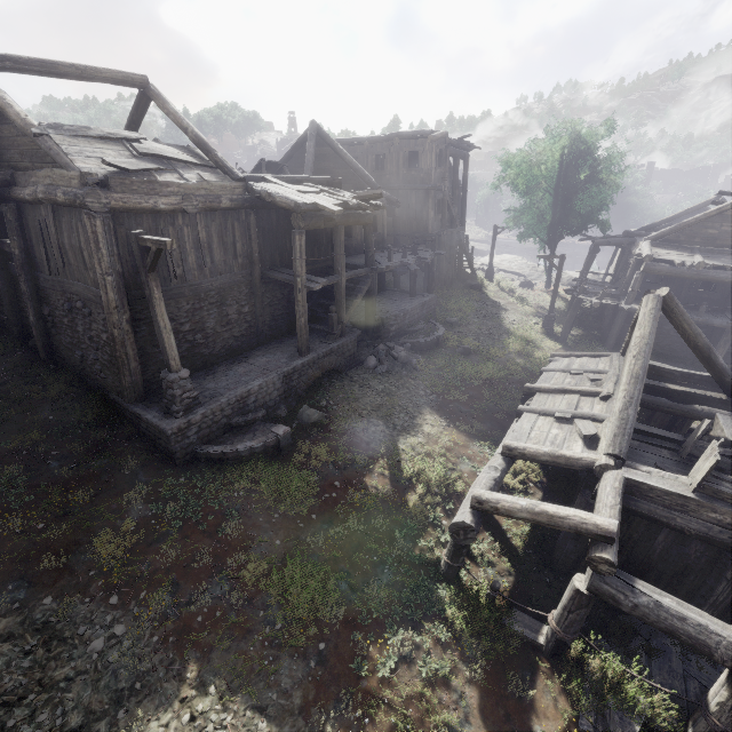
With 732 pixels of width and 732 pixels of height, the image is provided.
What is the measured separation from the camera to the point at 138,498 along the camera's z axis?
352 inches

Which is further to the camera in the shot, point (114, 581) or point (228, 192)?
point (228, 192)

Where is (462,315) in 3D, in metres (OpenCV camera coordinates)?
(6.11, -3.22, 23.16)

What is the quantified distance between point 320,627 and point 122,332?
8.81 metres

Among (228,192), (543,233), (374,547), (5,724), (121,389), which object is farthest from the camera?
(543,233)

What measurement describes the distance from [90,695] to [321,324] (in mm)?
13566

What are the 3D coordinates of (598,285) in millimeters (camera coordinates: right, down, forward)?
(15511, -5374, 24391)

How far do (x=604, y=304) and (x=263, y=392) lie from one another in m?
25.6

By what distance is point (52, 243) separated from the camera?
10570 mm

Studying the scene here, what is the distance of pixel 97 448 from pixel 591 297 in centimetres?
2455

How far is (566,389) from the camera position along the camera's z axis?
12.0 m

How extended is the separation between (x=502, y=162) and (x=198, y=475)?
30293mm

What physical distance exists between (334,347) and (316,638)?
950 centimetres

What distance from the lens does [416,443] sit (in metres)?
12.2

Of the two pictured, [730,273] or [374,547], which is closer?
[374,547]

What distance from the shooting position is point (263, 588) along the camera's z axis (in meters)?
7.60

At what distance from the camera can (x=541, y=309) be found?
27.5m

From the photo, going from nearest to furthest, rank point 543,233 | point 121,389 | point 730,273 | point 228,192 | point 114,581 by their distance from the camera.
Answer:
point 114,581 < point 121,389 < point 228,192 < point 730,273 < point 543,233

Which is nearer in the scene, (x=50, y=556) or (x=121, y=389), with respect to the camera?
(x=50, y=556)

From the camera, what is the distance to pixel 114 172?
9.65 metres

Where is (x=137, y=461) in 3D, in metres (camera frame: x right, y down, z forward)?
(-6.18, 2.58, 9.91)

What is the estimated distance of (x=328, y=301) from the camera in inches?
640

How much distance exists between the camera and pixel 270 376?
12.1m
